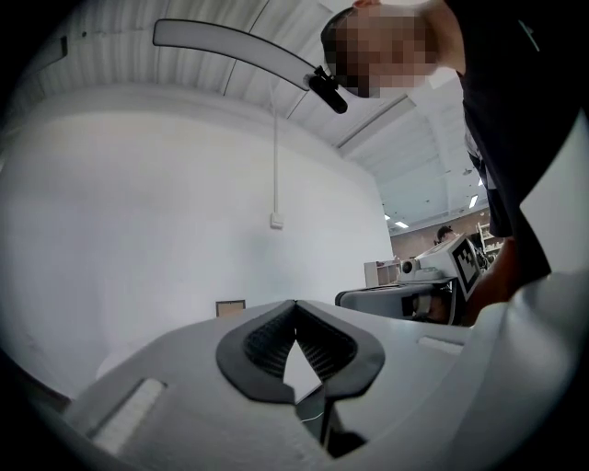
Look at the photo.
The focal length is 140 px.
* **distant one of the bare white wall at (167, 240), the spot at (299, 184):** spot at (299, 184)
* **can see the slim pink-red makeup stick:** no
